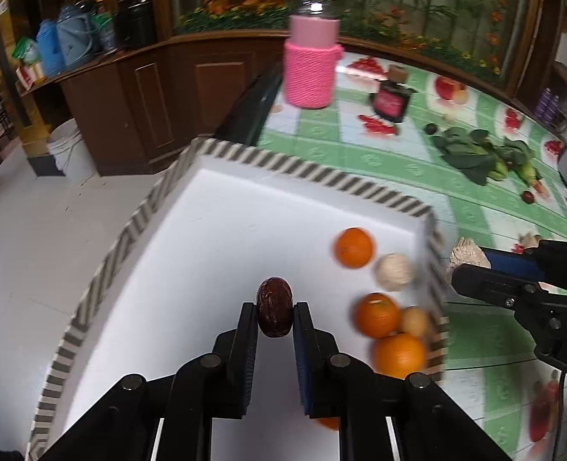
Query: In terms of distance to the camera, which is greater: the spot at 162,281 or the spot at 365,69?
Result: spot at 365,69
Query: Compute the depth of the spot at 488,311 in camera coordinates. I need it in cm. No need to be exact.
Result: 19
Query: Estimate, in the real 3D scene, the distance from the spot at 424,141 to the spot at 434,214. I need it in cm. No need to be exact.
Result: 21
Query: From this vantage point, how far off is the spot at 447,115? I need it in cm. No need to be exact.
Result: 42
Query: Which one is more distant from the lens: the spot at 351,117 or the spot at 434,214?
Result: spot at 351,117
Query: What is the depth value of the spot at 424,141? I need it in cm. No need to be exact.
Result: 35
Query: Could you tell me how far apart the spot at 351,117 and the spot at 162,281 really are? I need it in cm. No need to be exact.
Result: 35
